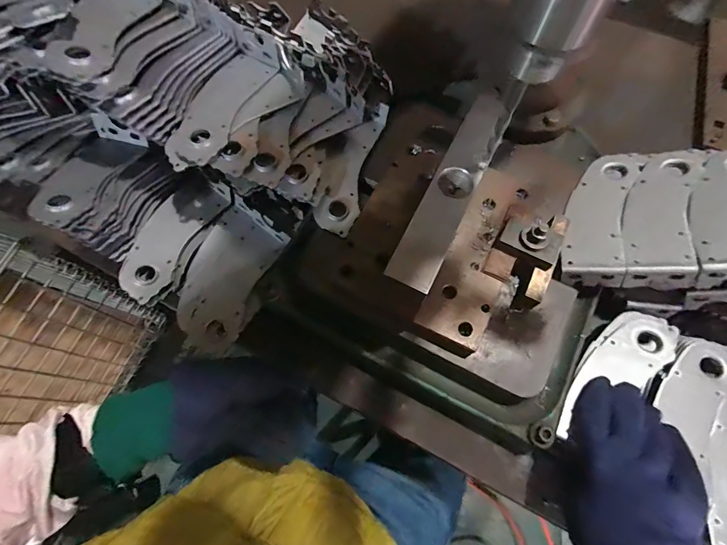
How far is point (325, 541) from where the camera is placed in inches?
14.54

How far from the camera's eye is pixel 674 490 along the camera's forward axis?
33.5 cm

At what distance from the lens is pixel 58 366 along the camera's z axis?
2.716 ft

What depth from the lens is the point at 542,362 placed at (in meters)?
0.404

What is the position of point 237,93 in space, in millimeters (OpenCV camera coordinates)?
(-148, -210, 453)

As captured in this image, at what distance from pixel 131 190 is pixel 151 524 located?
1.220 ft

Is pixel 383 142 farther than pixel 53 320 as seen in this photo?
No

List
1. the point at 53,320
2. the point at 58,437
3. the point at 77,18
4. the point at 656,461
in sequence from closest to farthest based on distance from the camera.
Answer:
the point at 58,437
the point at 656,461
the point at 77,18
the point at 53,320

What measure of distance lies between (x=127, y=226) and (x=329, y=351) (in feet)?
0.925

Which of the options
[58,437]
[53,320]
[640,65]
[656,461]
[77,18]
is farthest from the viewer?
[53,320]

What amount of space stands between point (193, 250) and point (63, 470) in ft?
0.880

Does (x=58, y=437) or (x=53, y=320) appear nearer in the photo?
(x=58, y=437)

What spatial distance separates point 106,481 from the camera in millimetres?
310

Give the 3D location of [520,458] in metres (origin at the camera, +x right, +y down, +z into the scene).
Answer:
(0.177, 0.210, 0.435)

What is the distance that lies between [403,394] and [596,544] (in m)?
0.217

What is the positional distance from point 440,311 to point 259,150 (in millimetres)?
266

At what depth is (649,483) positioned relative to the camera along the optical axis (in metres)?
0.337

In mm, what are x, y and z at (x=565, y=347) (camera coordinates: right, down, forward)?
(232, 87, 443)

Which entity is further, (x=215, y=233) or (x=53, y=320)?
(x=53, y=320)

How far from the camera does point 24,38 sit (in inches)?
15.19

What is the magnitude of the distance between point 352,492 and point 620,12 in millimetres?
1234

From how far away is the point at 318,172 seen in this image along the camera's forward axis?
0.460 metres

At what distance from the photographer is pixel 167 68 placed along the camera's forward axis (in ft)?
1.410
